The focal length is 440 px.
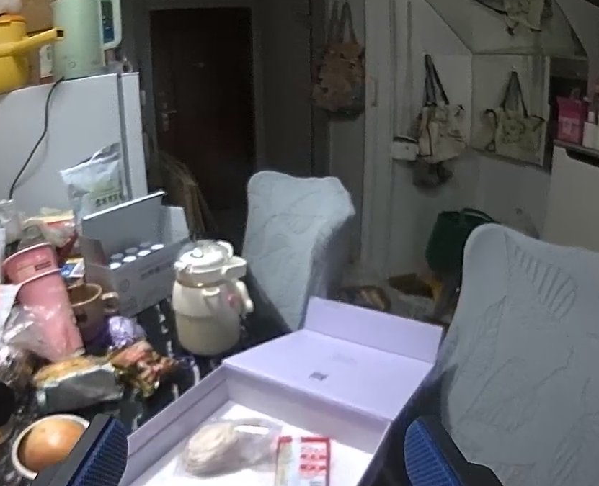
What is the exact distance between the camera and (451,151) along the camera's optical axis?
2156 mm

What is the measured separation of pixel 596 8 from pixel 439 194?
128.4cm

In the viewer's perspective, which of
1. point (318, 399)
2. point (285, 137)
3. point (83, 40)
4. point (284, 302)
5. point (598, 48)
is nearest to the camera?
point (318, 399)

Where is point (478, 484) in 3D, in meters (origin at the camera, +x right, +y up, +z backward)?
(0.041, -0.051, -0.081)

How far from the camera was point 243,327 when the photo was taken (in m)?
0.718

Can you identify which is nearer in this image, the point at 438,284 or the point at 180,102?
the point at 438,284

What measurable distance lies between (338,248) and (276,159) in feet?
10.632

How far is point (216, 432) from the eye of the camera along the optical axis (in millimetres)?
437

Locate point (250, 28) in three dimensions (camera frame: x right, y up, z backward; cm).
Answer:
(-40.9, 196.8, -369.5)

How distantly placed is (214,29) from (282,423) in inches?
150.81

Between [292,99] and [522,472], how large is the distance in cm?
330.3

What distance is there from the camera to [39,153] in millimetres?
985

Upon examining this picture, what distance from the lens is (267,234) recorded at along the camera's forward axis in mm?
966

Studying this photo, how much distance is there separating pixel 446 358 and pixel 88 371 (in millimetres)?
521

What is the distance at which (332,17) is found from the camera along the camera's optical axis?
2.329 m

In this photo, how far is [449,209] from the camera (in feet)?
7.542

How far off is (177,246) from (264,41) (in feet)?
10.931

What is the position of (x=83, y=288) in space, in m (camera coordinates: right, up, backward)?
(-0.369, -0.071, -0.696)

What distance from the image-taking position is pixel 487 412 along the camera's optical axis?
1.831ft

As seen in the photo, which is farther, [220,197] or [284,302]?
[220,197]

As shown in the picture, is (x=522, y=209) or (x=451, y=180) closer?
(x=522, y=209)

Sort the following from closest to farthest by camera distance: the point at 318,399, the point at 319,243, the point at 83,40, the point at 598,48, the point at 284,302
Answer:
the point at 318,399 → the point at 319,243 → the point at 284,302 → the point at 83,40 → the point at 598,48

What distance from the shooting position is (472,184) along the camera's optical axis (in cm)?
231.1
